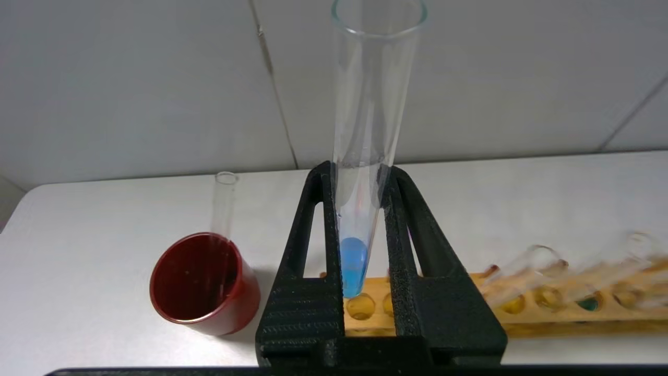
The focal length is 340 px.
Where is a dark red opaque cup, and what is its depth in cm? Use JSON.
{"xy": [200, 265], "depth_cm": 34.5}
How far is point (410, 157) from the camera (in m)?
0.456
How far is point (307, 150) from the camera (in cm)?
44.3
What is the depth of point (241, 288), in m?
0.299
